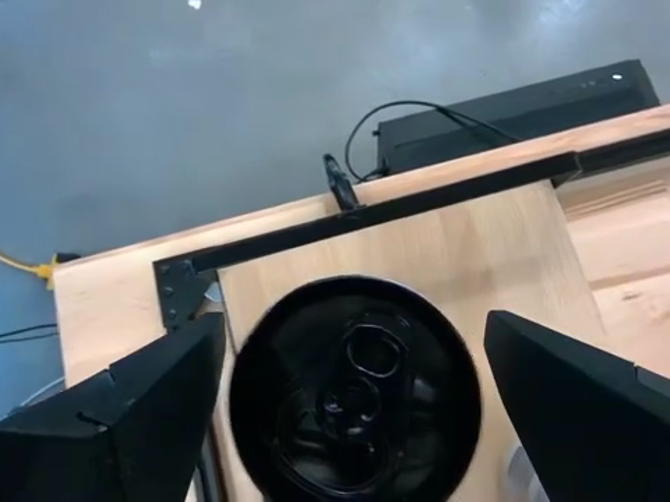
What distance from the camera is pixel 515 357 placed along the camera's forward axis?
0.094 metres

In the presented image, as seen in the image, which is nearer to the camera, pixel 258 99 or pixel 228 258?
pixel 228 258

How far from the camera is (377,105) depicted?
4.457 feet

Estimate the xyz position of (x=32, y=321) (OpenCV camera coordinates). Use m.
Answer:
(-0.926, 0.216, 1.337)

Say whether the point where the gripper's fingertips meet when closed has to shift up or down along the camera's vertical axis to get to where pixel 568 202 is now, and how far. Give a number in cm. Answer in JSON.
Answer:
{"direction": "up", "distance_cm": 6.2}

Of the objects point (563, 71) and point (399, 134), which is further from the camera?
point (563, 71)

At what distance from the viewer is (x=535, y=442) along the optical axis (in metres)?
0.089

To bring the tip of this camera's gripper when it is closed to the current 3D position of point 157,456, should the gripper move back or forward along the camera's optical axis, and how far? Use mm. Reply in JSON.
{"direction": "back", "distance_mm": 39}

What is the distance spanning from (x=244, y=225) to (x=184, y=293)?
3.18 inches

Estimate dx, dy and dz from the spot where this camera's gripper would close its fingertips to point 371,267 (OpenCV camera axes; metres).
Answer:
(0.015, -0.011, 0.148)

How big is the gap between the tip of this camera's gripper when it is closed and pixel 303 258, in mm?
155

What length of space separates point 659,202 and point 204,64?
1363 mm

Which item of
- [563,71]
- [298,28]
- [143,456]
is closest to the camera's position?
[143,456]

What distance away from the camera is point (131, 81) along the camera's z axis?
144.0 centimetres

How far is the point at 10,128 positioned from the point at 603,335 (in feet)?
5.826

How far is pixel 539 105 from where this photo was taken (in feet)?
2.549

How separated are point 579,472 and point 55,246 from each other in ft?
5.218

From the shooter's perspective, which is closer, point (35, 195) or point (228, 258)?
point (228, 258)

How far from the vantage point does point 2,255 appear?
54.20 inches

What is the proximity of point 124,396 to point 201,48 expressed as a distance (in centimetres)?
158.1

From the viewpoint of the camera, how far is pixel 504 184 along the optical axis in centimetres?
25.6

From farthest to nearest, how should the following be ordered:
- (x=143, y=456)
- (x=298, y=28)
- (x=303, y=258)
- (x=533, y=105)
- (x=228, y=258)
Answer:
(x=298, y=28) → (x=533, y=105) → (x=303, y=258) → (x=228, y=258) → (x=143, y=456)

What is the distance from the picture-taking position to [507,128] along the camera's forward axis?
2.519 feet

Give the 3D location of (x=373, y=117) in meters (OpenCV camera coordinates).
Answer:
(0.112, -0.396, 1.352)

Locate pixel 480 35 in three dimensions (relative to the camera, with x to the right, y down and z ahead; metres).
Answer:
(0.435, -0.645, 1.366)

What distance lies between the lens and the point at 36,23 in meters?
1.507

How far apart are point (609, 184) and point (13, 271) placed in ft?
5.202
